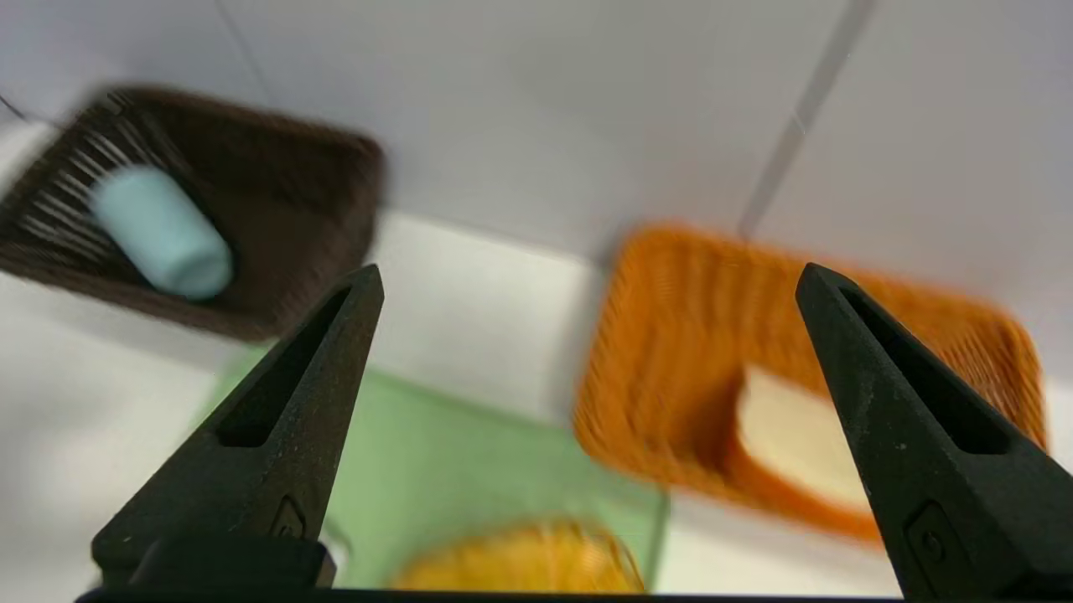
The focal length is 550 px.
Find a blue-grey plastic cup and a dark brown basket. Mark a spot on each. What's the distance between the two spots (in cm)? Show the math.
Blue-grey plastic cup: pixel (158, 227), depth ~ 45.2 cm
Dark brown basket: pixel (277, 174), depth ~ 52.0 cm
Difference in the image plane ~ 9.1 cm
Depth difference = 52.0 - 45.2 = 6.8 cm
Total distance = sqrt(difference in the image plane**2 + depth difference**2) = sqrt(9.1**2 + 6.8**2) = 11.4 cm
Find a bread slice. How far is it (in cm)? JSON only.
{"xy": [791, 466], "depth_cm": 32.9}
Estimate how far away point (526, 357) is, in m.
0.478
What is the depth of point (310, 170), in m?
0.500
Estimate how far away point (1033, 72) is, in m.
0.259
